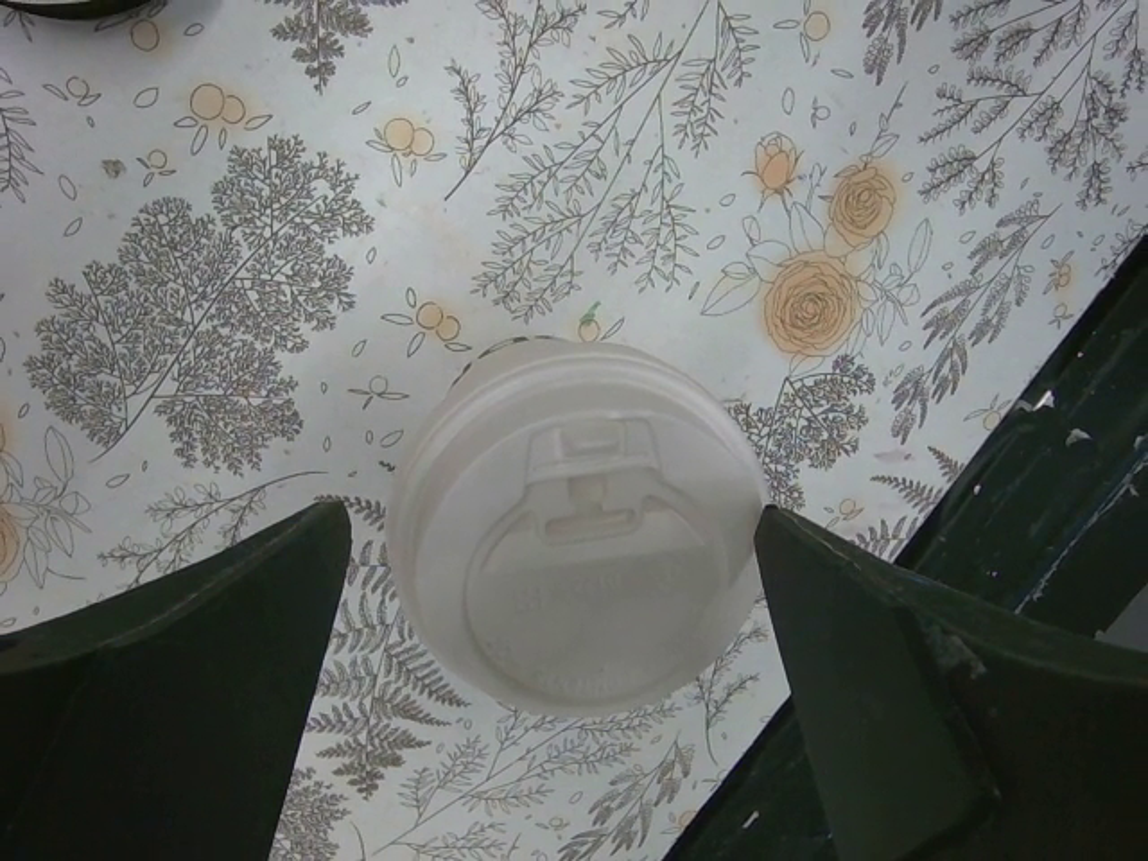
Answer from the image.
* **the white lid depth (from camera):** 0.144 m
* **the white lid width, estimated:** 0.078 m
